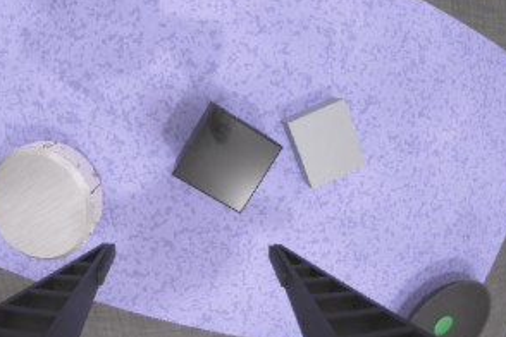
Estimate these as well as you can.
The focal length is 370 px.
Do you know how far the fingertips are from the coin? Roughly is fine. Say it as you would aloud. thirty-three centimetres
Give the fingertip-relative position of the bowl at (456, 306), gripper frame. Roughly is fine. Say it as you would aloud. right by twenty-seven centimetres, down by fourteen centimetres and forward by thirteen centimetres
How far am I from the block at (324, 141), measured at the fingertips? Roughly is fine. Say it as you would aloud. fourteen centimetres
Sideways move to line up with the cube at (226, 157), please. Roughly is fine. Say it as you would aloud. right by two centimetres
